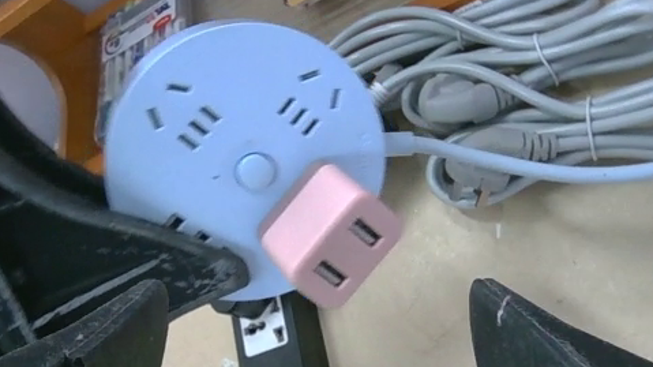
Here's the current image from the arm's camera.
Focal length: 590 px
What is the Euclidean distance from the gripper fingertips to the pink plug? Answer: 46 mm.
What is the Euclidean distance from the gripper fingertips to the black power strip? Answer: 230 mm.
